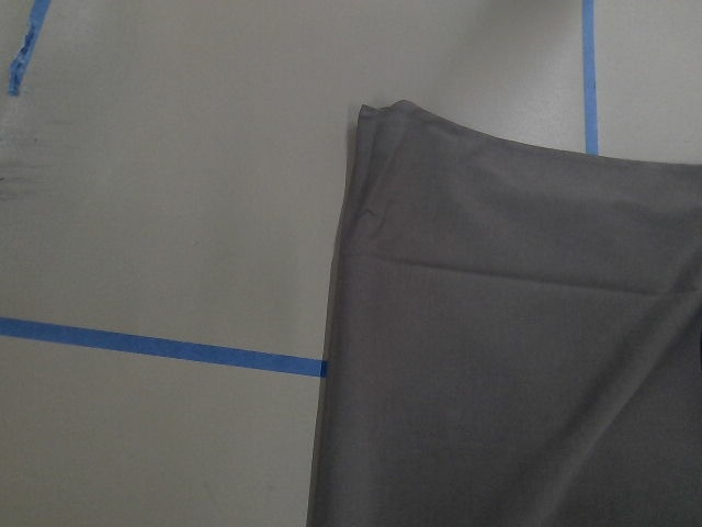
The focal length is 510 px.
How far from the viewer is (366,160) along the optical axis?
13.56 inches

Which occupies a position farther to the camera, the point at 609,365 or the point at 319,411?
the point at 609,365

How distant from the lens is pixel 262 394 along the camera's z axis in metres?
0.294

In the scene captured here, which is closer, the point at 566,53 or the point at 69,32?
the point at 69,32

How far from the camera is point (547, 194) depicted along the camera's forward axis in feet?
1.180

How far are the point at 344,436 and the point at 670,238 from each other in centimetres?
26.9

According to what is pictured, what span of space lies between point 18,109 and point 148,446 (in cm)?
22.6

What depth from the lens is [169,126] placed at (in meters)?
0.333

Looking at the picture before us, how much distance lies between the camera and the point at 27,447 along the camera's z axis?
270 millimetres

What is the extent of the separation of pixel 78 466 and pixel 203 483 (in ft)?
0.218

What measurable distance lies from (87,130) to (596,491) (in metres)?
0.385

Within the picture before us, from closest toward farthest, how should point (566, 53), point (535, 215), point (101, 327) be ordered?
point (101, 327) → point (535, 215) → point (566, 53)

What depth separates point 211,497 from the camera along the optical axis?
27.6 cm

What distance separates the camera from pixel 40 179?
12.27 inches

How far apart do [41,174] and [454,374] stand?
0.924 feet

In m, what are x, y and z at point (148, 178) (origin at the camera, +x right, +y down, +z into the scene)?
(-0.128, -0.055, 0.321)

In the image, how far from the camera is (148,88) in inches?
13.34

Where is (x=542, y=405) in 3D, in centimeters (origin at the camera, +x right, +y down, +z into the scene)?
(11.8, 8.6, 31.4)

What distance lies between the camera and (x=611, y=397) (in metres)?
0.322

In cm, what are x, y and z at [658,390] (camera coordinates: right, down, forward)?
(19.8, 8.0, 32.8)

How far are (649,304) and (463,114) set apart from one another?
18.3cm

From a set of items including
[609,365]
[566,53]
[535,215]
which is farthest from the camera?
[566,53]

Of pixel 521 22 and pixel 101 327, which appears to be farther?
pixel 521 22
